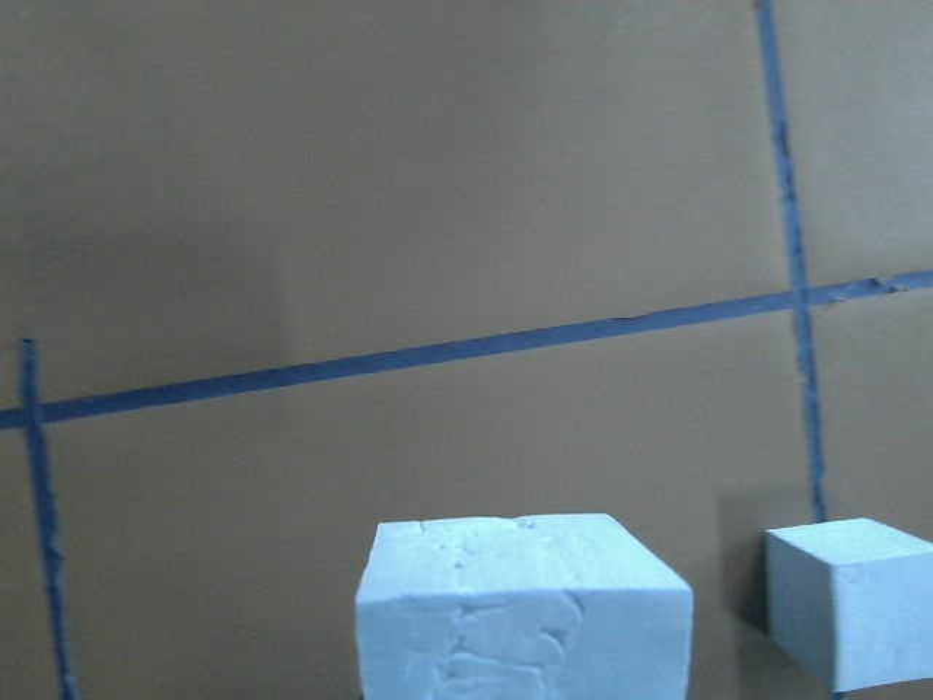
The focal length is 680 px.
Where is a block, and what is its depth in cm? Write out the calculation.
Pixel: (532, 605)
Edge pixels: (356, 606), (691, 606)
Size in pixels = 691 - 356 = 335 px
True size ~ 6.8 cm
Depth = focal length * true size / size in pixels = 680 * 6.8 / 335 = 13.8 cm
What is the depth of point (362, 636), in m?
0.14
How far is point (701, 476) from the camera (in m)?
0.37
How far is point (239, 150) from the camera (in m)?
0.34
